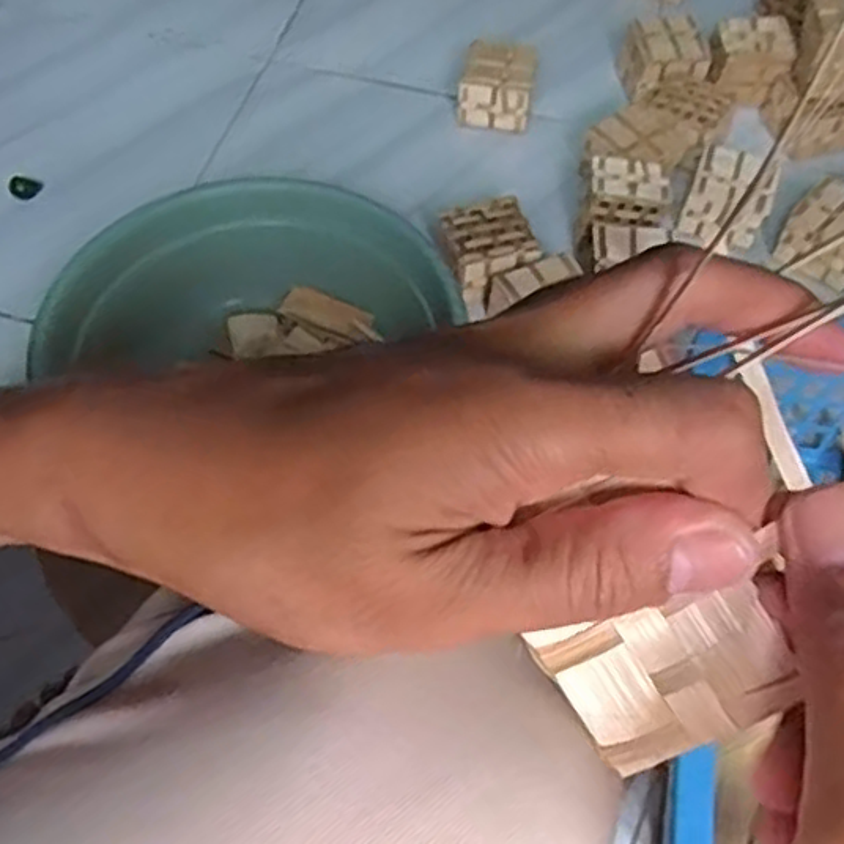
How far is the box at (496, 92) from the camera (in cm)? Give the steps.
Endpoints: (502, 42), (489, 130)
True size: about 8.8 cm
Size in pixels = sqrt((502 - 489)^2 + (130 - 42)^2) = 89 px
Focal length: about 890 px
Distance from the camera = focal length * true size / size in pixels = 890 * 8.8 / 89 = 88.0 cm
